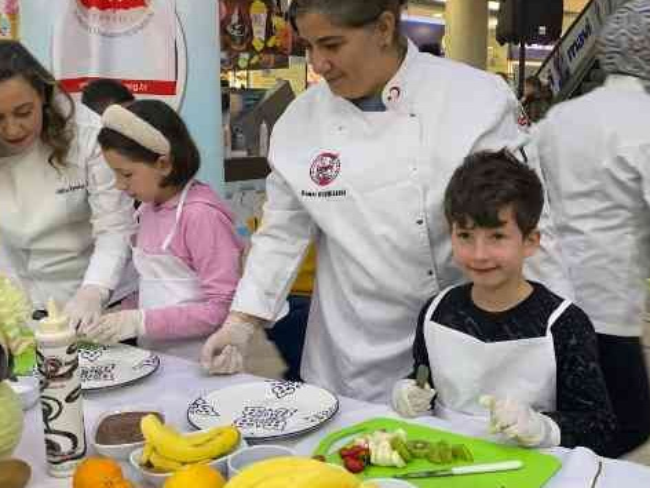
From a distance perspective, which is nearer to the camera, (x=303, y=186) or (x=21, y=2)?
(x=303, y=186)

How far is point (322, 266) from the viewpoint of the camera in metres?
1.77

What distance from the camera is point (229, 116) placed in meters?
3.86

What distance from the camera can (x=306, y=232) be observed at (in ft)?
5.77

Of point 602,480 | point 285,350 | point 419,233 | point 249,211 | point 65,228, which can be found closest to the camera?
point 602,480

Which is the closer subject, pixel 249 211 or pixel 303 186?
pixel 303 186

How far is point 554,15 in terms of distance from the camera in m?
7.23

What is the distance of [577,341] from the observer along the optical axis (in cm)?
136

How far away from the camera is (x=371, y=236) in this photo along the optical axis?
1610 mm

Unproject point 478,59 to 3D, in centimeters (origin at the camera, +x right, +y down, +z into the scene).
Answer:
(202, -242, 1084)

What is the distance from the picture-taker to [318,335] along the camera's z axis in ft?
5.94

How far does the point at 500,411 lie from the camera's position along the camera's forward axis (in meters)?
1.10

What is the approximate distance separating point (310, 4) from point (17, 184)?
0.86 meters

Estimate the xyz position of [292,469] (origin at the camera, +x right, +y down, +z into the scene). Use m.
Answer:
(-0.03, 0.23, 0.84)

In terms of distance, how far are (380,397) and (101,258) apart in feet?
2.30

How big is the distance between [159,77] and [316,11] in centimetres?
162

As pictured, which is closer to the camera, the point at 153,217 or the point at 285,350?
the point at 153,217

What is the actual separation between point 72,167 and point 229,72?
195 cm

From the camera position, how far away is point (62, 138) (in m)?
1.90

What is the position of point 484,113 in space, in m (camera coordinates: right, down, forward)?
(0.31, -0.25, 1.59)

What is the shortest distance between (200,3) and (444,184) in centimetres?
168

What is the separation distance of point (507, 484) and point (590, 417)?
13.2 inches

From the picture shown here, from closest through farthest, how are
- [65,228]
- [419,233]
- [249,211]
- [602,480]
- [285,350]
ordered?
[602,480] < [419,233] < [65,228] < [285,350] < [249,211]
